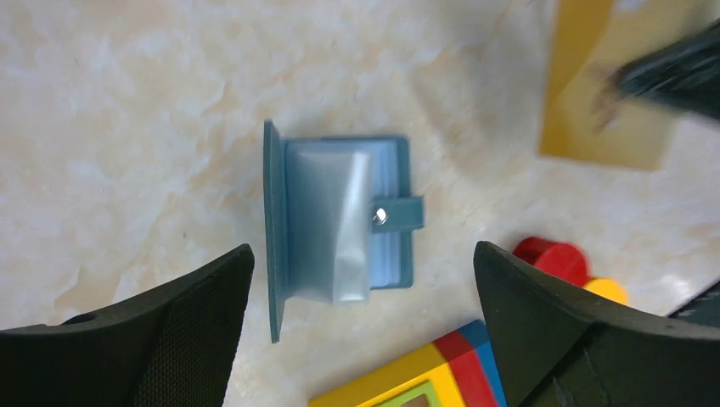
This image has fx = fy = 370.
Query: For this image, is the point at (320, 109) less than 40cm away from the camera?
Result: Yes.
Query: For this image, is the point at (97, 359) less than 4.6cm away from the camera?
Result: No.
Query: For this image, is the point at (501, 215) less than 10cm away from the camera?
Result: No.
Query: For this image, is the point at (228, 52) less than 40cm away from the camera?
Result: Yes.
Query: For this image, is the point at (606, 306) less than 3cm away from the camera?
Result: No.
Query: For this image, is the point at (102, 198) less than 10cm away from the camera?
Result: No.
